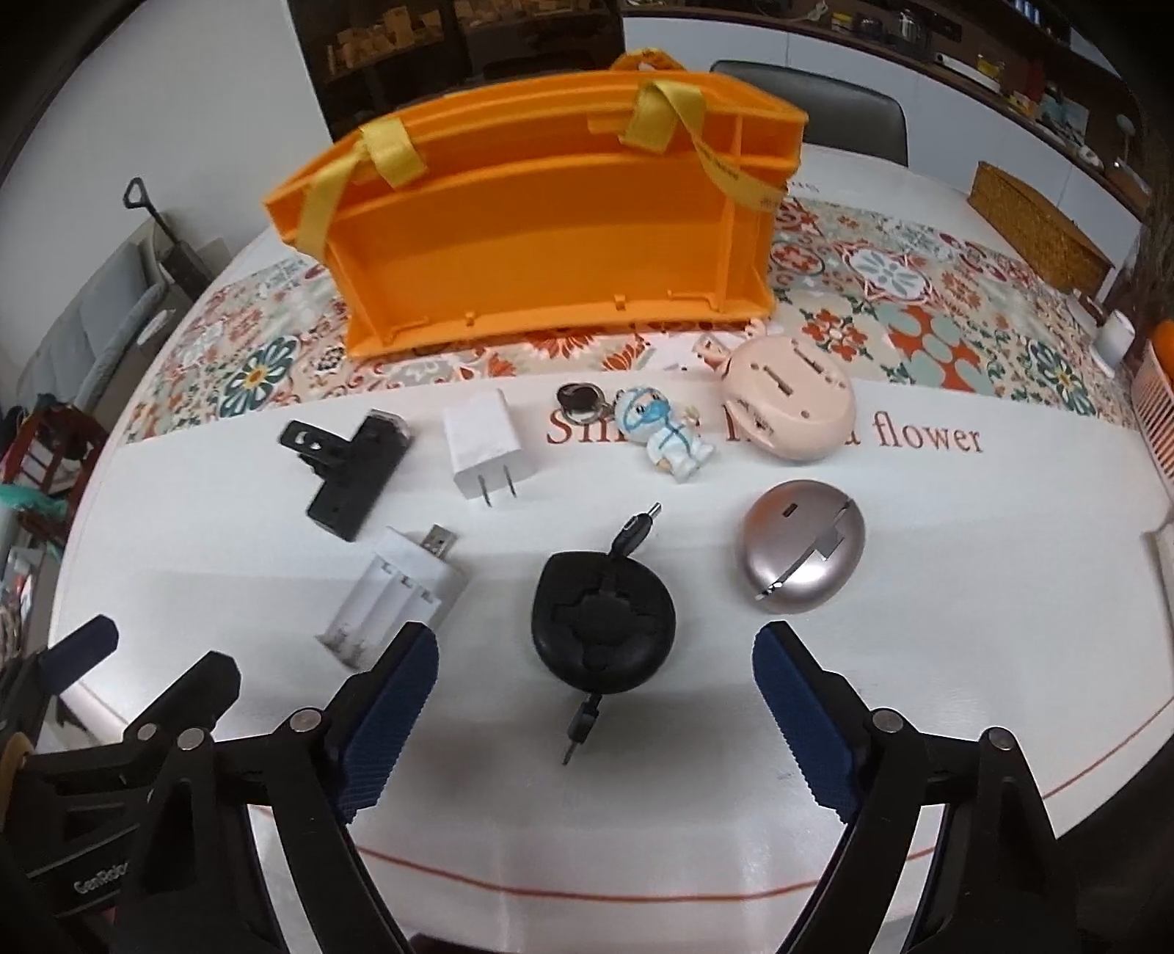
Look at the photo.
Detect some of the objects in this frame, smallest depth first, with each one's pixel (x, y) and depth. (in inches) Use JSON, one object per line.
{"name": "black retractable cable", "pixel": [603, 624], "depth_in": 6.4}
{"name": "rose gold wireless mouse", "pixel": [800, 541], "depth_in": 6.4}
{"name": "pink round device", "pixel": [795, 400], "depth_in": 7.5}
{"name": "white power adapter", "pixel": [405, 581], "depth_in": 7.6}
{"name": "orange plastic crate", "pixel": [529, 210], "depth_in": 7.9}
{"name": "white power adapter", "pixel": [487, 455], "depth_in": 8.0}
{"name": "doctor figurine keychain", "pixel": [674, 444], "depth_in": 8.1}
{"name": "black plastic clip", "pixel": [354, 472], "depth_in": 8.2}

